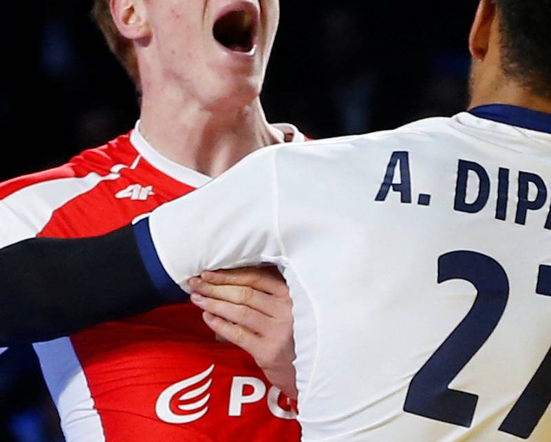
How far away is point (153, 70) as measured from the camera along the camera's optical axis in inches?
266

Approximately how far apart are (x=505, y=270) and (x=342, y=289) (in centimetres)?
25

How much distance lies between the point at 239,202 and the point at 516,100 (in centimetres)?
48

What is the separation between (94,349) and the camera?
6051 mm

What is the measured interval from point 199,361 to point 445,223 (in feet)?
4.25

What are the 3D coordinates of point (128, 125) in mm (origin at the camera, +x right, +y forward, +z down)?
(-739, 15959, -481)

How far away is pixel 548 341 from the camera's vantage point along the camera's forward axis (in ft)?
15.6

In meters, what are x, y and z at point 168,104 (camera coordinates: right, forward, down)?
(-0.23, 6.68, -0.25)

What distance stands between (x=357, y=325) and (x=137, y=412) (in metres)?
1.25

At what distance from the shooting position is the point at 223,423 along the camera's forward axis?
19.1ft

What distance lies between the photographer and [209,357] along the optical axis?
5.92m

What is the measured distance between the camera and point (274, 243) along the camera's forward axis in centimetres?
491

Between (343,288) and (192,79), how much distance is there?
6.16 ft

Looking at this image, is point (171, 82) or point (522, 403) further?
point (171, 82)

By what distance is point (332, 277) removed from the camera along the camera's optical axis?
4.76 m

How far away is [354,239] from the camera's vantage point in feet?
15.5

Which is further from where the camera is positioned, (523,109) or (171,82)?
(171,82)

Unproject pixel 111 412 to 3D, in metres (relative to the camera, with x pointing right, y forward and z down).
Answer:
(-0.31, 5.99, 0.36)

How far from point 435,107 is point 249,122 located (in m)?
7.79

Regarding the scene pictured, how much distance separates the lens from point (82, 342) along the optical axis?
607 cm
